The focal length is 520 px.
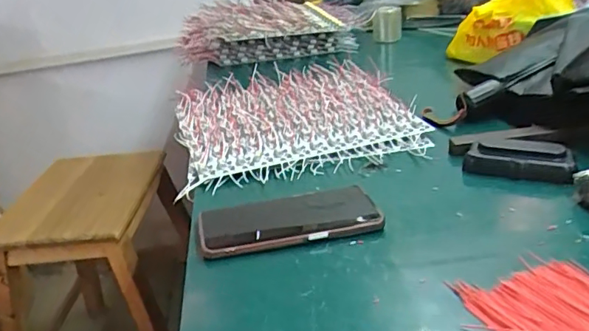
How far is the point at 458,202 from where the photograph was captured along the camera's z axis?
504 mm

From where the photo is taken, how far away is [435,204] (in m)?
0.504

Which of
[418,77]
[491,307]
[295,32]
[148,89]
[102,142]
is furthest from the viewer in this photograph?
[102,142]

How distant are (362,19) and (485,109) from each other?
46.8 centimetres

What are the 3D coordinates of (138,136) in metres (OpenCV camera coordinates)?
(-0.414, -0.077, 1.387)

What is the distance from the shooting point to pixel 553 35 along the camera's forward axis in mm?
670

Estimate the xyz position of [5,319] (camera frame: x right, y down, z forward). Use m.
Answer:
(-0.547, 0.292, 0.991)

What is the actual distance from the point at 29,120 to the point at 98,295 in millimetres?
536

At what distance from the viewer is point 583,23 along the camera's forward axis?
2.099ft

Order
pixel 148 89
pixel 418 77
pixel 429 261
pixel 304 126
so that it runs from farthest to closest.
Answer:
pixel 148 89 → pixel 418 77 → pixel 304 126 → pixel 429 261

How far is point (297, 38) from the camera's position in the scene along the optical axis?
0.969m

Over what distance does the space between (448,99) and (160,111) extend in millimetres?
680

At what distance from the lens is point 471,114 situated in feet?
2.148

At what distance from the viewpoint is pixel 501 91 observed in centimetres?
64.0

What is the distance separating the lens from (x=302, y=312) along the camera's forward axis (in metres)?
0.377

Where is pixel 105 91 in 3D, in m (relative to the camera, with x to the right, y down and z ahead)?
(-0.490, -0.193, 1.360)

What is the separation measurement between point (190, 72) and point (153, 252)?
2.178 feet

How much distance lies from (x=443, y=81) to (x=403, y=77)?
3.16 inches

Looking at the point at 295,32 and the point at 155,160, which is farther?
the point at 155,160

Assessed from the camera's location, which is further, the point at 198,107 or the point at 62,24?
the point at 62,24

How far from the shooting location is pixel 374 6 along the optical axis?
3.522ft

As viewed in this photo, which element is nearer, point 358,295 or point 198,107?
point 358,295

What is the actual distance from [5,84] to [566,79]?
1.418 m
